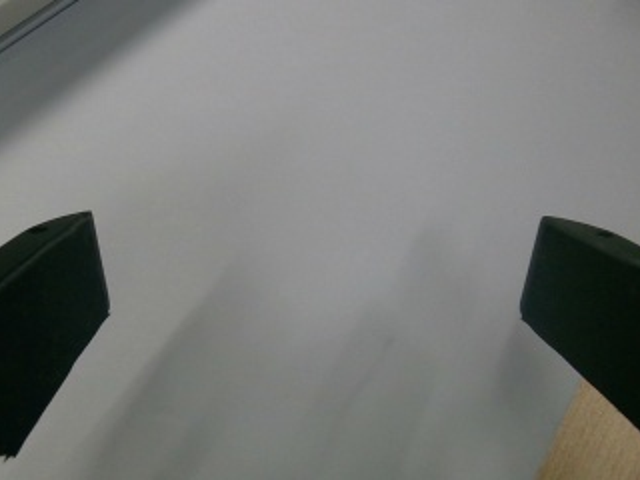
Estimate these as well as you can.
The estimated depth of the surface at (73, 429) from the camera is 10.7 cm.
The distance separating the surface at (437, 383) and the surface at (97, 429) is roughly 9.0 cm.
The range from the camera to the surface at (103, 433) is 10.7 cm.
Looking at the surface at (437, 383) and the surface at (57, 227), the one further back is the surface at (437, 383).
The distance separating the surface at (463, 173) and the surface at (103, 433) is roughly 13.4 cm.
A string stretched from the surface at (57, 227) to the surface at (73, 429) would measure 6.1 cm.
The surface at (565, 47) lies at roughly 18.3 cm from the camera.
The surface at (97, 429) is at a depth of 10.8 cm.
